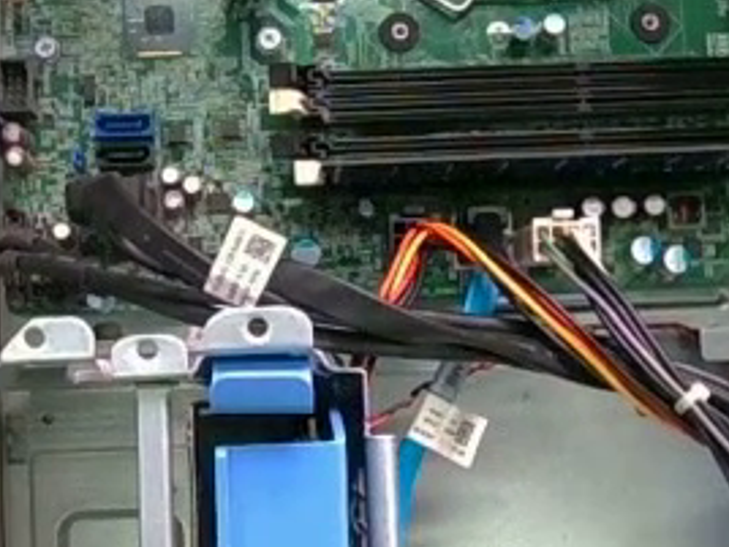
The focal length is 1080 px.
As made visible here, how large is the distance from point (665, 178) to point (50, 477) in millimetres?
203

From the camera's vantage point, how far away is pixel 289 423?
176mm

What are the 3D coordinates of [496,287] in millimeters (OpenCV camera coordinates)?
(33, 4, 275)

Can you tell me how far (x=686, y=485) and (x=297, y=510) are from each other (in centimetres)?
20.0

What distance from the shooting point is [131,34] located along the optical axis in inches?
12.53

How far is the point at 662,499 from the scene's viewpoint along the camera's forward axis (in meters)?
0.335

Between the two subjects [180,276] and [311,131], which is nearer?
[180,276]

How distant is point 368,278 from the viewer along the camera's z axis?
0.317 meters

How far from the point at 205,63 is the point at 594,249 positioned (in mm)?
124

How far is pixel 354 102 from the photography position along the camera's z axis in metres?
0.311

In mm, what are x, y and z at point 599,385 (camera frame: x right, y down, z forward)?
(57, 28, 269)

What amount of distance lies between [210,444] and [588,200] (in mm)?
172

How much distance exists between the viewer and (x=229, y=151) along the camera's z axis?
12.48 inches

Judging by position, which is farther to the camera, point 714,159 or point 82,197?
point 714,159

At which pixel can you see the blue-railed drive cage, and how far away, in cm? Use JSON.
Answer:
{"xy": [276, 510], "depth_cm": 17.1}

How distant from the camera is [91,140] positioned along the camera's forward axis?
31.3 cm

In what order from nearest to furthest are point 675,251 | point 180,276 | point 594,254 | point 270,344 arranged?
point 270,344
point 180,276
point 594,254
point 675,251

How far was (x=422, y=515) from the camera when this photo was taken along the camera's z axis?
0.329 m
